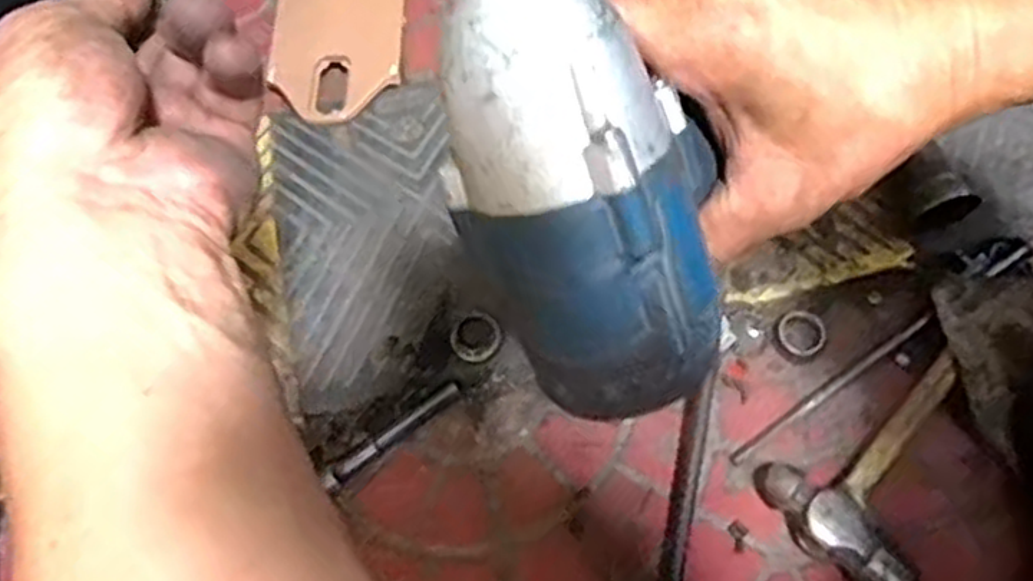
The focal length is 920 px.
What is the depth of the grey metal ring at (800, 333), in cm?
71.6
